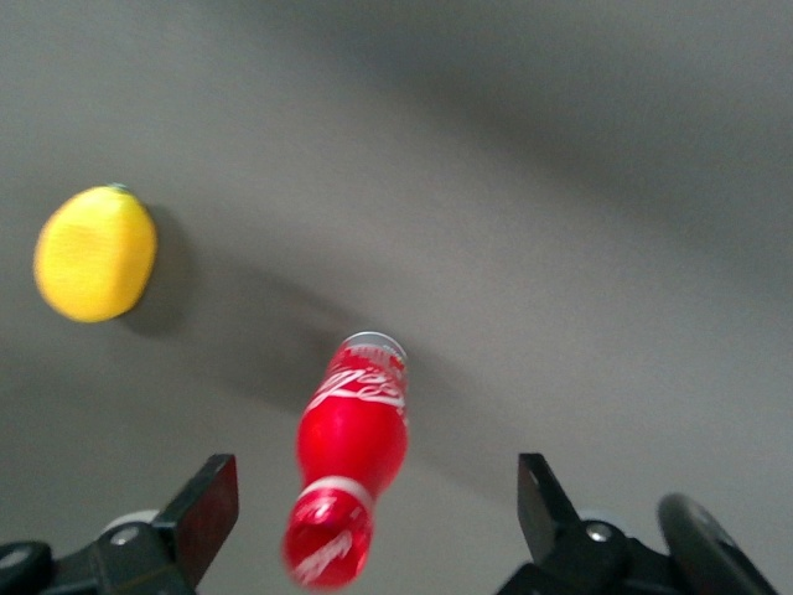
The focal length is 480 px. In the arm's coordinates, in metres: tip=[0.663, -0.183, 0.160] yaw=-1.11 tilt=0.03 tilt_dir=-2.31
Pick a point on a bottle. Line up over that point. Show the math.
Bottle: at (352, 453)
Going straight down, the gripper lands at: (377, 412)
Gap right in the image ≈ -0.008 m
Gap up in the image ≈ -0.005 m
Image right, in the arm's axes = (cos(yaw), sin(yaw)) = (cos(-1.11), sin(-1.11)) = (0.445, -0.896)
Image up, in the arm's axes = (-sin(yaw), cos(yaw)) = (0.896, 0.445)
Move = gap right * image right + gap up * image up = -0.008 * (0.445, -0.896) + (-0.005) * (0.896, 0.445) = (-0.008, 0.005) m
Target = tip + move = (0.663, -0.183) + (-0.008, 0.005) = (0.655, -0.178) m
Distance to move = sqrt((-0.008)^2 + 0.005^2) = 0.009 m
Lined up already (within 0.02 m)? 0.009 < 0.02, so yes
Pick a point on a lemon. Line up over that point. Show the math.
Lemon: at (94, 252)
Going straight down, the gripper lands at: (377, 412)
Gap right in the image ≈ -0.155 m
Gap up in the image ≈ 0.065 m
Image right, in the arm's axes = (cos(yaw), sin(yaw)) = (cos(-1.11), sin(-1.11)) = (0.445, -0.896)
Image up, in the arm's axes = (-sin(yaw), cos(yaw)) = (0.896, 0.445)
Move = gap right * image right + gap up * image up = -0.155 * (0.445, -0.896) + 0.065 * (0.896, 0.445) = (-0.011, 0.168) m
Target = tip + move = (0.663, -0.183) + (-0.011, 0.168) = (0.652, -0.015) m
Distance to move = sqrt((-0.011)^2 + 0.168^2) = 0.168 m
Lined up already (within 0.02 m)? 0.168 >= 0.02, so no
